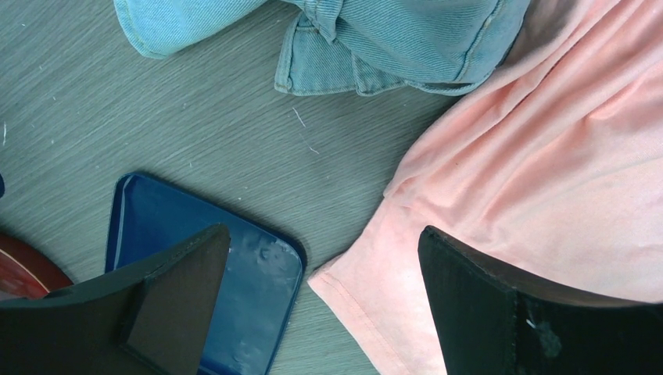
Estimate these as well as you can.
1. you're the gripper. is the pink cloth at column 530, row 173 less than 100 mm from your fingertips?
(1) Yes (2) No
2
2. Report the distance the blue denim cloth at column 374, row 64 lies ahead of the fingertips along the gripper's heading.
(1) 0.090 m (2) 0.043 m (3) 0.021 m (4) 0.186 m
1
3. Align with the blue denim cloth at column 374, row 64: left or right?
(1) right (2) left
1
